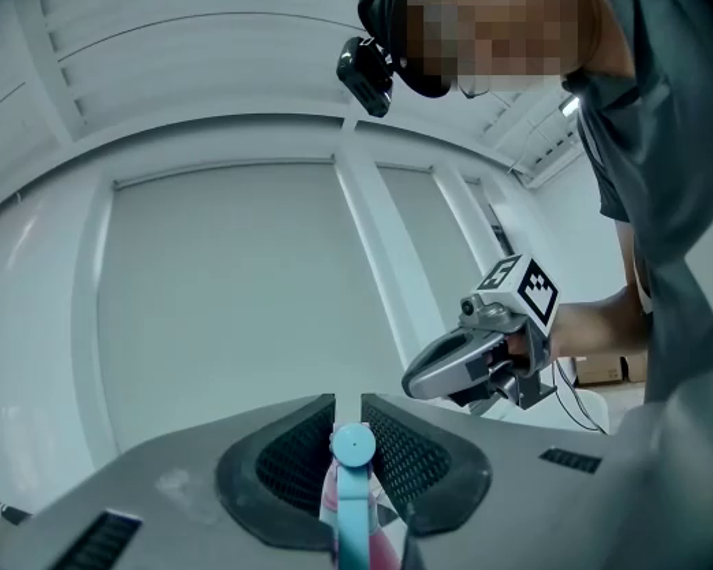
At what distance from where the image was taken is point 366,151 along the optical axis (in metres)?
1.309

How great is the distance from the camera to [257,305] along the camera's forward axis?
890 millimetres

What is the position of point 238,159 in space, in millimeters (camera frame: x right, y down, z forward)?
(-729, -807, 1079)

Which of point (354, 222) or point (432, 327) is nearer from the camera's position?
point (432, 327)

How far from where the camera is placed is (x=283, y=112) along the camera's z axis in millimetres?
1012

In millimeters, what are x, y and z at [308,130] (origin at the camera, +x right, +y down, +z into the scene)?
(-294, -995, 1136)

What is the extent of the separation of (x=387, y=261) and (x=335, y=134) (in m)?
0.945

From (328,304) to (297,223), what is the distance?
19.21 inches

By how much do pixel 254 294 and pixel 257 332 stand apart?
7.16 inches

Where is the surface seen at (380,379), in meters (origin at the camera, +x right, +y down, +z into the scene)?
(0.126, 0.479, 0.989)

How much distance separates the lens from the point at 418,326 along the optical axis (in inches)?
38.40

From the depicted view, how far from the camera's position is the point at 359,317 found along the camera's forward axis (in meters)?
1.057

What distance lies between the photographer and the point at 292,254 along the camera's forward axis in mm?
1034

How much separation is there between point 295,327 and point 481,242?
4.934 ft

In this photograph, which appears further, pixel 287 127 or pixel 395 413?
pixel 287 127

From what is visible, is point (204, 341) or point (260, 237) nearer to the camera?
point (204, 341)

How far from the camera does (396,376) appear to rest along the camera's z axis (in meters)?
1.027

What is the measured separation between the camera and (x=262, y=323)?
87.4 centimetres

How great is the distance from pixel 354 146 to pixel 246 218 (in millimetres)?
868

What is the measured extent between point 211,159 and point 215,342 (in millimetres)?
1095

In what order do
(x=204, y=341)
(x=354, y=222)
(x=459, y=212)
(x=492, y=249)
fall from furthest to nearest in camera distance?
(x=459, y=212) → (x=492, y=249) → (x=354, y=222) → (x=204, y=341)

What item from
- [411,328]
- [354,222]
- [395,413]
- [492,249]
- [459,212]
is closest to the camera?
[395,413]

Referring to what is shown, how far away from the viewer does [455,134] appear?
1574 millimetres
